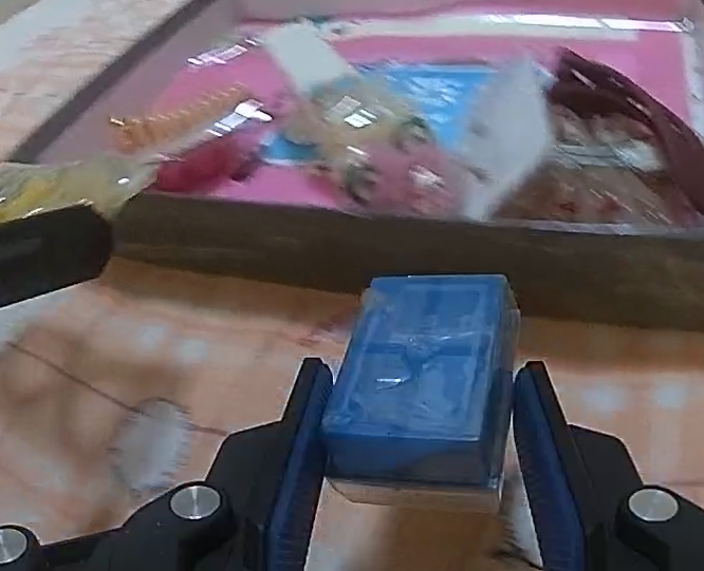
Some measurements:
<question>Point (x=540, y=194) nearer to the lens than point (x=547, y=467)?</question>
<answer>No</answer>
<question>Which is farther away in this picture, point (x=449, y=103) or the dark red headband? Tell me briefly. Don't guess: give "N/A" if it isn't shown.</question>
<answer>Point (x=449, y=103).</answer>
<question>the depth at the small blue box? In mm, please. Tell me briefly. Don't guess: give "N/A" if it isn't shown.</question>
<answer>112 mm, roughly.</answer>
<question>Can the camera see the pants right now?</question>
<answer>No</answer>
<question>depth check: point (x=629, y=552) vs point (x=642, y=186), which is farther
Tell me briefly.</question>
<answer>Point (x=642, y=186) is further.</answer>
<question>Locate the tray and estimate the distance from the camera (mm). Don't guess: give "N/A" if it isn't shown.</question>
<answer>(x=430, y=254), 190 mm</answer>
